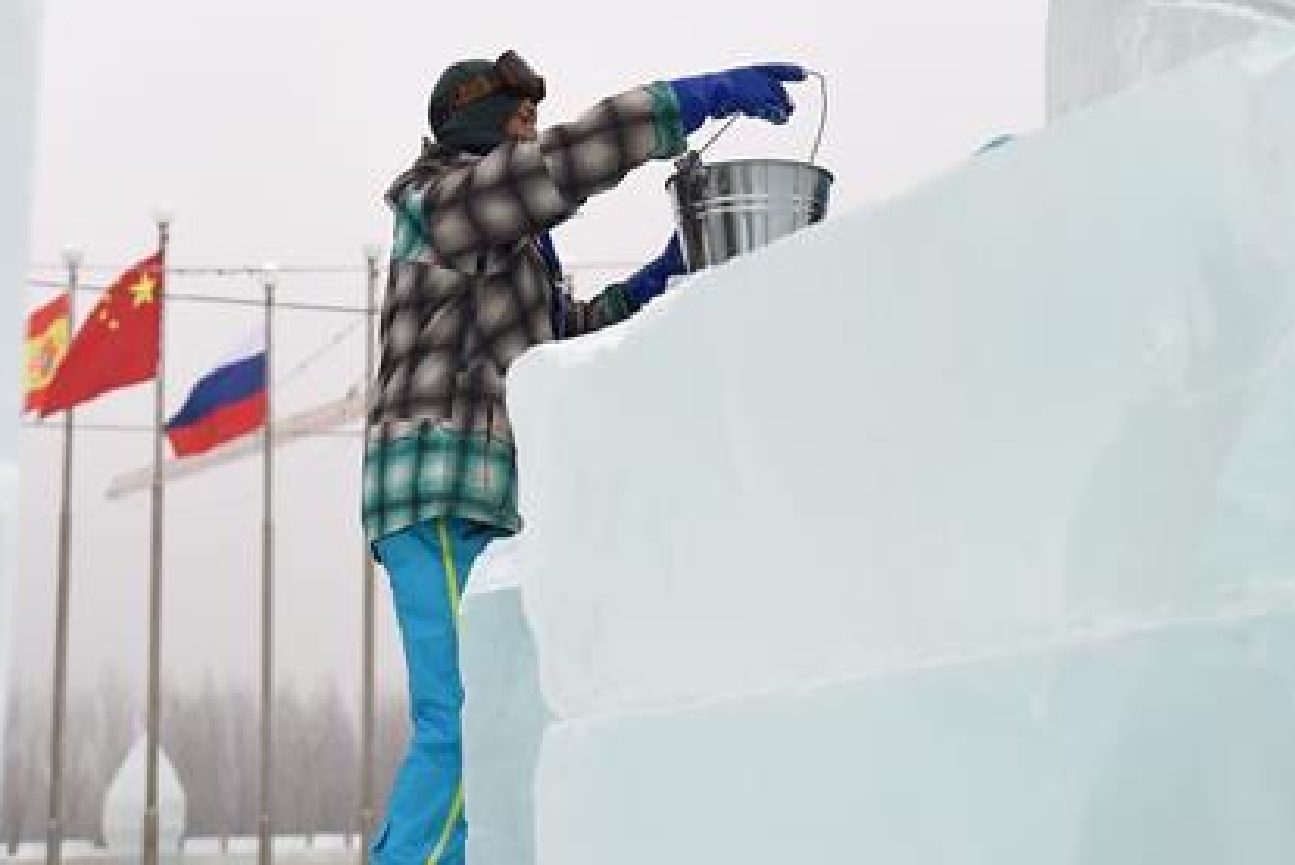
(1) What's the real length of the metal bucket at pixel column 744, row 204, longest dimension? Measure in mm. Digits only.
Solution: 255
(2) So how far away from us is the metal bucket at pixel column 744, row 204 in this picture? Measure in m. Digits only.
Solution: 4.726
